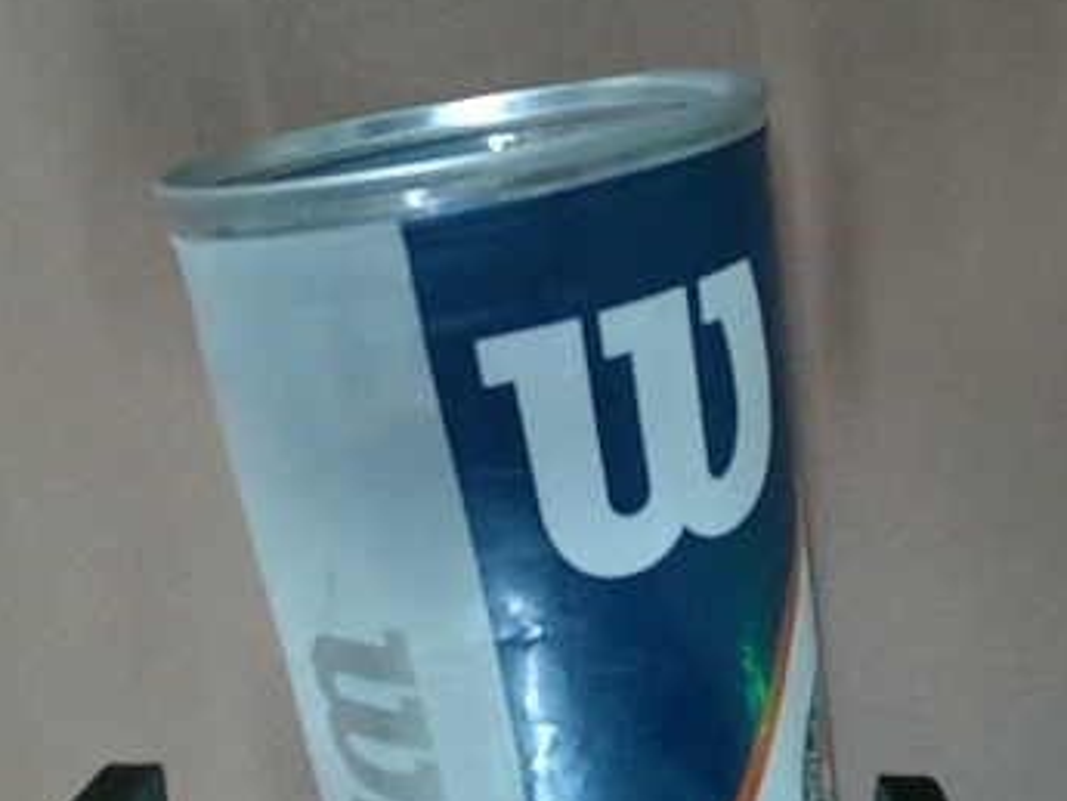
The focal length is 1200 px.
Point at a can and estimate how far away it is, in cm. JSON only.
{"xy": [487, 320], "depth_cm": 11.9}
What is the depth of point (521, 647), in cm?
13.1
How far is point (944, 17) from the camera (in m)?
0.183
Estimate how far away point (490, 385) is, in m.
0.121
